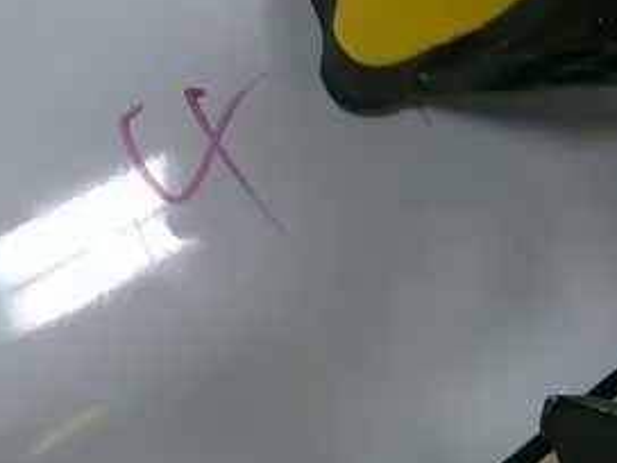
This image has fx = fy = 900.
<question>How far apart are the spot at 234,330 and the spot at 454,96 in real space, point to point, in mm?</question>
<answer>72</answer>
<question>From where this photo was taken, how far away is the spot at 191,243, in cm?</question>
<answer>16.4</answer>
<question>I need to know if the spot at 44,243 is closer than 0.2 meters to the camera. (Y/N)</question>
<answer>Y.</answer>
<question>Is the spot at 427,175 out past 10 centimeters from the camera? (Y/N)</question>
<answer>Y.</answer>
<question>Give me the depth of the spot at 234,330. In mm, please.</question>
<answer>163</answer>
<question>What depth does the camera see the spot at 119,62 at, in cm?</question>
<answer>16.9</answer>
